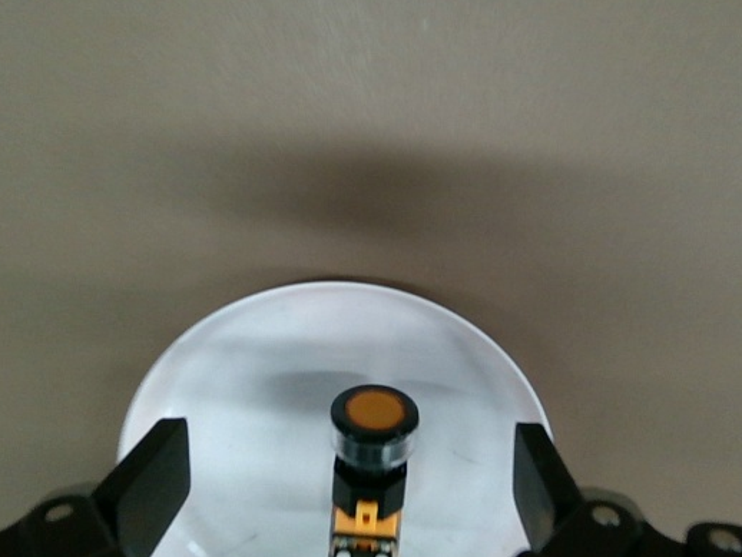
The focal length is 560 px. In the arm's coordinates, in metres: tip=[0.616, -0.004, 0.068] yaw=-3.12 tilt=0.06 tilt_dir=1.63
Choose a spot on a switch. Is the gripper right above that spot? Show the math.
Switch: at (373, 454)
Going straight down, the gripper lands at: (365, 347)
Error right in the picture ~ 0.003 m
Error up in the picture ~ -0.029 m
Picture right, in the arm's axes = (cos(yaw), sin(yaw)) = (cos(-3.12), sin(-3.12)) = (-1.000, -0.022)
Picture up, in the arm's axes = (-sin(yaw), cos(yaw)) = (0.022, -1.000)
Move = error right * picture right + error up * picture up = 0.003 * (-1.000, -0.022) + (-0.029) * (0.022, -1.000) = (-0.004, 0.029) m
Goal = tip + move = (0.616, -0.004) + (-0.004, 0.029) = (0.612, 0.025) m
Distance to move = sqrt((-0.004)**2 + 0.029**2) = 0.029 m
Lined up (within 0.02 m)? 0.029 >= 0.02, so no
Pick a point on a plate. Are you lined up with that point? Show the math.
Plate: at (261, 361)
Going straight down, the gripper lands at: (365, 347)
Error right in the picture ~ -0.044 m
Error up in the picture ~ -0.006 m
Picture right, in the arm's axes = (cos(yaw), sin(yaw)) = (cos(-3.12), sin(-3.12)) = (-1.000, -0.022)
Picture up, in the arm's axes = (-sin(yaw), cos(yaw)) = (0.022, -1.000)
Move = error right * picture right + error up * picture up = -0.044 * (-1.000, -0.022) + (-0.006) * (0.022, -1.000) = (0.044, 0.007) m
Goal = tip + move = (0.616, -0.004) + (0.044, 0.007) = (0.660, 0.003) m
Distance to move = sqrt(0.044**2 + 0.007**2) = 0.045 m
Lined up (within 0.02 m)? 0.045 >= 0.02, so no
